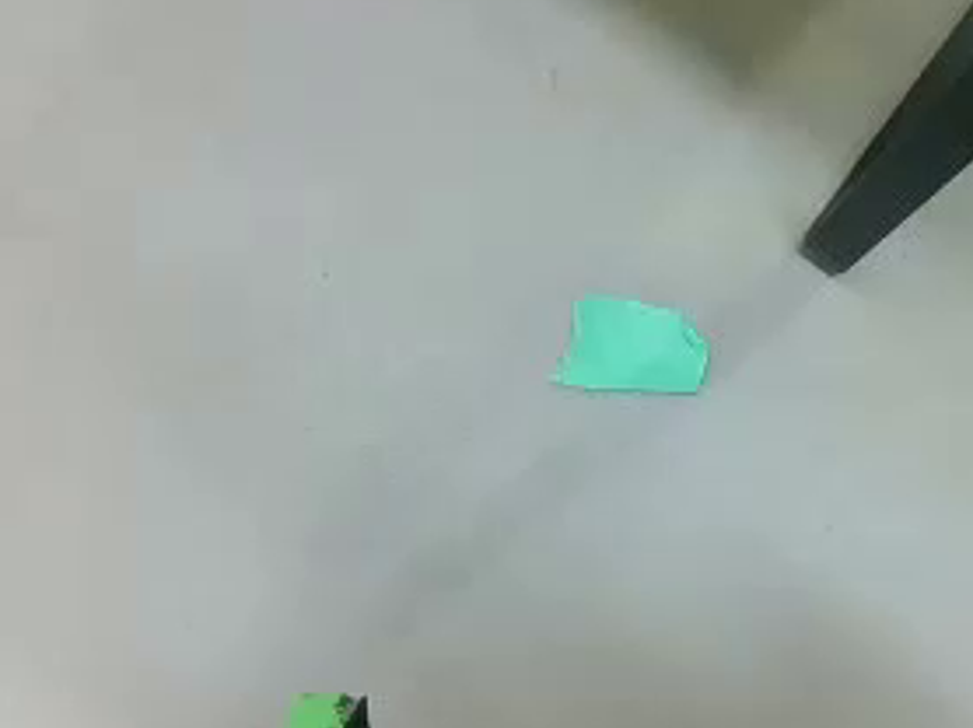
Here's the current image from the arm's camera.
Whats the length of the green scrap
A rough figure will do.
Approx. 1 in
Can you tell whether the green scrap is broader than 2 in? Return a boolean.
False
What's the camera depth reading for the green scrap? A rough figure will do.
Approx. 10 in
